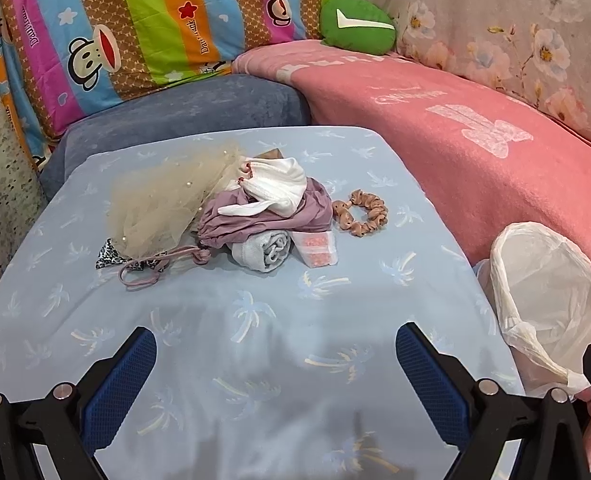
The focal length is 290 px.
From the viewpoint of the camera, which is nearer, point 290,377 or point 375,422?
point 375,422

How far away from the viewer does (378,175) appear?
1.440ft

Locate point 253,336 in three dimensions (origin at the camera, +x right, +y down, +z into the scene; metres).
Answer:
(-0.037, 0.087, 0.251)

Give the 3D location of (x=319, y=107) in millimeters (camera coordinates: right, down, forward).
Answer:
(72, -369, 756)

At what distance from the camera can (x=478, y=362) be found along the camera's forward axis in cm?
22.1

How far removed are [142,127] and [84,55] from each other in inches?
16.07

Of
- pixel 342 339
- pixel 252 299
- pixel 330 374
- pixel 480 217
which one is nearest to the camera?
pixel 330 374

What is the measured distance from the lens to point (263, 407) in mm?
204

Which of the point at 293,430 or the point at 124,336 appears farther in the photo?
the point at 124,336

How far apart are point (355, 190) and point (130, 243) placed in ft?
0.944

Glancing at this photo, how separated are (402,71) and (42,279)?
1.090 metres

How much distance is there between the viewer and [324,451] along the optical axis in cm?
17.9

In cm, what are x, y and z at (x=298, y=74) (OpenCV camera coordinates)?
(1.7, -50.0, 78.4)

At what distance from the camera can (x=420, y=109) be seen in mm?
547

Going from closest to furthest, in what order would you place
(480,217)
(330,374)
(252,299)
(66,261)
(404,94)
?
1. (330,374)
2. (252,299)
3. (66,261)
4. (480,217)
5. (404,94)

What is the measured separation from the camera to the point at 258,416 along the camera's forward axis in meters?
0.199

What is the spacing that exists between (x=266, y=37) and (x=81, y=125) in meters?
0.786

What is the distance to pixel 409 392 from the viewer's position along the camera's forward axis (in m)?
0.210

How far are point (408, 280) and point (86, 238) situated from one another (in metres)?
0.425

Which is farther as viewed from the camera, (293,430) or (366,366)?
(366,366)

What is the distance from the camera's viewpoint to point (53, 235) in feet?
1.152

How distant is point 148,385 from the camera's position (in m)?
0.209

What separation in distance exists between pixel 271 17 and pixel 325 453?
4.253 feet
